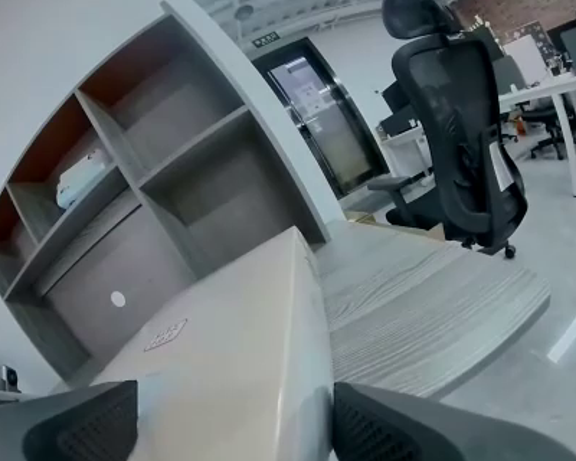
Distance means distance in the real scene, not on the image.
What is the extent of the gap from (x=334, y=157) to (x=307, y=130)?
533 mm

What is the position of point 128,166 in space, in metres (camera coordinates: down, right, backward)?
(-0.138, -0.292, -0.349)

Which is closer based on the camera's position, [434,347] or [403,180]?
[434,347]

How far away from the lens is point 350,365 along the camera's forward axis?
12.8cm

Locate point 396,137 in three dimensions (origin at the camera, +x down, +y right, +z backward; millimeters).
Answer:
(-1216, 1413, -2789)

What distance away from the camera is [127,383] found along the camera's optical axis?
0.06 m

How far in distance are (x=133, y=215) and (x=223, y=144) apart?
28.2 centimetres

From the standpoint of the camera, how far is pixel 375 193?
3.21m

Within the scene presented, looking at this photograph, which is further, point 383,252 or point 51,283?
point 51,283

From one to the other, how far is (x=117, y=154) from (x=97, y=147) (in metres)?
0.21

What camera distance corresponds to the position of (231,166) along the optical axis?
1.598 feet

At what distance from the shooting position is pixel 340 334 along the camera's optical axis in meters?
0.16

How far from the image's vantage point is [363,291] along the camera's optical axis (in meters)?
0.20

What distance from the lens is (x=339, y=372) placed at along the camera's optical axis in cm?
12.6

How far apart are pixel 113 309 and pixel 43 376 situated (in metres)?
0.67

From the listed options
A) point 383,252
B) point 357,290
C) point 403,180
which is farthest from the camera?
point 403,180

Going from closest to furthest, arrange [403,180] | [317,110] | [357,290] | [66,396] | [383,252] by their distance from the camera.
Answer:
[66,396], [357,290], [383,252], [403,180], [317,110]

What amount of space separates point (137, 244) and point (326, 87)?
3.46m

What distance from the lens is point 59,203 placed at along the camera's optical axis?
0.30 meters

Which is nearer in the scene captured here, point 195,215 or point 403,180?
point 195,215

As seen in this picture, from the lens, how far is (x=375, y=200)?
10.173ft

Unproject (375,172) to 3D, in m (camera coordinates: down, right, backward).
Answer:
(-0.874, 1.286, -3.286)

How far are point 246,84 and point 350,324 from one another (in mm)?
532
